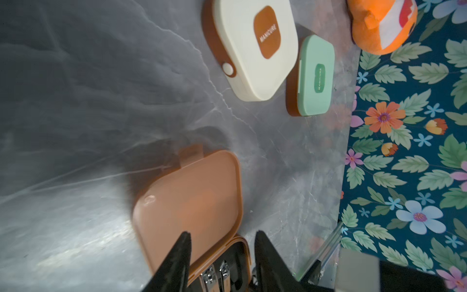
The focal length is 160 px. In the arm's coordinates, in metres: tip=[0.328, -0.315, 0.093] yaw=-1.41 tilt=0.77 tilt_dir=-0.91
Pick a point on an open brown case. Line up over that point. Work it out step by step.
Open brown case: at (192, 192)
Where the gripper would land: (174, 197)
Offset right in the picture: about 0.018 m
Offset up in the picture: about 0.000 m
Picture right, in the arm's axes = (cos(yaw), sin(yaw)) = (cos(-1.41), sin(-1.41)) = (0.160, -0.987)
Picture up, in the arm's axes = (-sin(yaw), cos(yaw)) = (0.987, 0.160)
Move = offset right * picture right + offset up * picture up = 0.018 * (0.160, -0.987) + 0.000 * (0.987, 0.160) = (0.003, -0.018) m
Target = tip + move = (0.328, -0.315) + (0.003, -0.018) = (0.331, -0.333) m
Length of the move = sqrt(0.003^2 + (-0.018)^2) = 0.018 m
Lined up before moving (within 0.02 m)? 0.018 < 0.02, so yes
